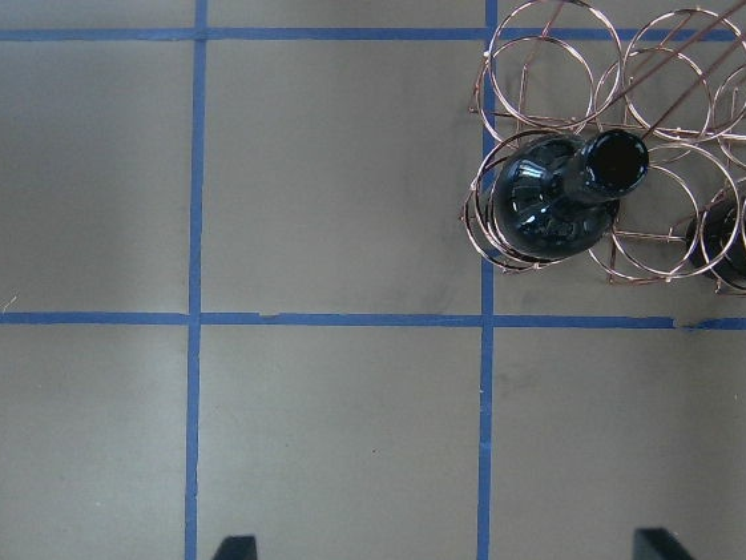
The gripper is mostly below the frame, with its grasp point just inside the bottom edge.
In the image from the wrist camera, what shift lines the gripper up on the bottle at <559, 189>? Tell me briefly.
0.071 meters right and 0.106 meters up.
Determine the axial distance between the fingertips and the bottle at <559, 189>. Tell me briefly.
Approx. 0.168 meters.
